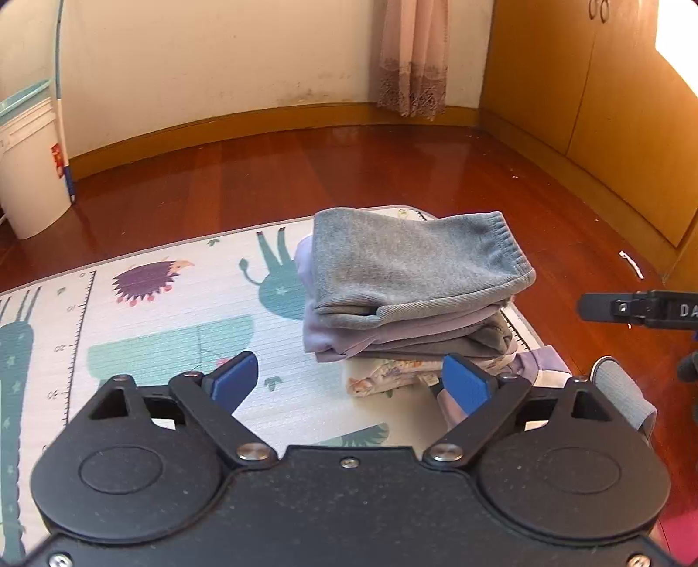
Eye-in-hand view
camera to the spot at (141, 275) distance pls
Tell me briefly.
Approximately 54.7 cm.
camera to the spot at (117, 203) distance pls
Tell me briefly.
That's 75.8 cm.
What's the distance from my viewpoint to the spot at (372, 142)? Tell me briefly.
Roughly 109.0 cm.
The spot at (214, 31) is how far from the camera? Tell me briefly.
About 79.6 cm.
Compute the depth of the spot at (470, 190) in camera coordinates. Tell me briefly.
Somewhere near 87.1 cm.
Compared to the spot at (306, 410), how much farther from the lens is the spot at (408, 125)? Tell me briefly.
Around 87.8 cm deeper.
Estimate the distance that separates the spot at (470, 190) and the spot at (141, 275). Tell me briefly.
Looks like 86.0 cm.
